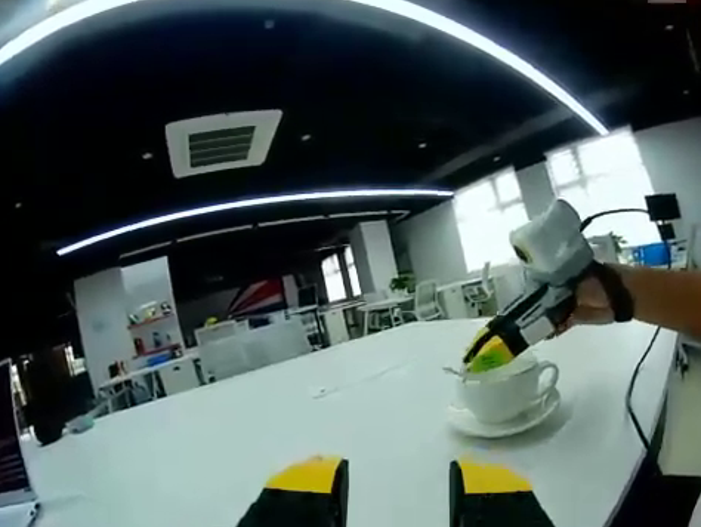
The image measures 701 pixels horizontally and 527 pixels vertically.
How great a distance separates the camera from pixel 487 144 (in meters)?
3.956

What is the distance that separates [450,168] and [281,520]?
509.6 centimetres

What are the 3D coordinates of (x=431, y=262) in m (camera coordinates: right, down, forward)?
(1.546, -0.031, 5.898)

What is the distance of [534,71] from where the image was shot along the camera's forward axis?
208.3cm

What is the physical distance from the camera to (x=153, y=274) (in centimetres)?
386.1

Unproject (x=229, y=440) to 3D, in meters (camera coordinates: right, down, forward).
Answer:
(-0.218, 0.290, 0.445)

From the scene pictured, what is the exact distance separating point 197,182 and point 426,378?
368.6 centimetres

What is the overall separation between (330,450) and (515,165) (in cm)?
539.4

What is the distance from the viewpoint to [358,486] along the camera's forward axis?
25.6cm

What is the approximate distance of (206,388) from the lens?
925mm

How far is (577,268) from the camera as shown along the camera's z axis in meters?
0.282

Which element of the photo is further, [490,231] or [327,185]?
[490,231]

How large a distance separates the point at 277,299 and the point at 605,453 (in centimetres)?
549.8

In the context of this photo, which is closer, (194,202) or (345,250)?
(194,202)

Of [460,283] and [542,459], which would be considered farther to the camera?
[460,283]

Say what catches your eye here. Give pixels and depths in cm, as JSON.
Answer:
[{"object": "cup", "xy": [509, 387], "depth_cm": 28.7}]

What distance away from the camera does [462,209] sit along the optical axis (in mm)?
5588

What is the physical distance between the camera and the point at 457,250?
5.507 meters
